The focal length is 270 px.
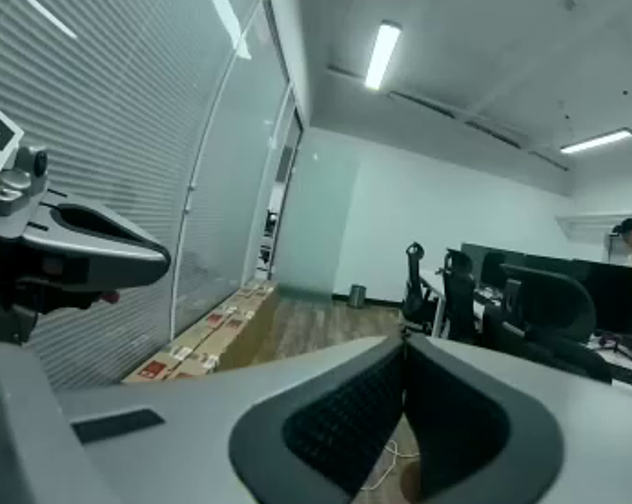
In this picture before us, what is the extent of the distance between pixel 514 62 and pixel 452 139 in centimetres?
185.4

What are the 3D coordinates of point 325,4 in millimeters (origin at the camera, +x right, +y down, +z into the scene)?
(-113, -2876, 2553)

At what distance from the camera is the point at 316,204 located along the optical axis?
13.298ft

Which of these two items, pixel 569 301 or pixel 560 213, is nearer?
pixel 569 301

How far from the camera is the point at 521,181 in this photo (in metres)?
4.05

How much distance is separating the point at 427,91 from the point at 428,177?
1463mm

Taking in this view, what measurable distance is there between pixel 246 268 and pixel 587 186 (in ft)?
19.32

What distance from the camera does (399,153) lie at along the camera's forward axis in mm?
4109

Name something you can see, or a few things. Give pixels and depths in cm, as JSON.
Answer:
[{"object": "chair", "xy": [552, 304], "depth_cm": 50.9}]

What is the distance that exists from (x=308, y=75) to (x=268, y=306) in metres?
2.68

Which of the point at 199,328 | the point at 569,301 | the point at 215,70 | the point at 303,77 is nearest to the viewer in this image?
the point at 569,301

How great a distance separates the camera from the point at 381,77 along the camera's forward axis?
257.9 centimetres

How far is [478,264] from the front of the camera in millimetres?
2568

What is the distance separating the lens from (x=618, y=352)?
83.9cm

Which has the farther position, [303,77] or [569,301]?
[303,77]

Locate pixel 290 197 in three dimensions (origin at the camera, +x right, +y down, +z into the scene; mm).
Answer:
(-378, -765, 3994)

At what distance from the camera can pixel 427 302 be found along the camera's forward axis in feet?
8.96

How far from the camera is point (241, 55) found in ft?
4.55
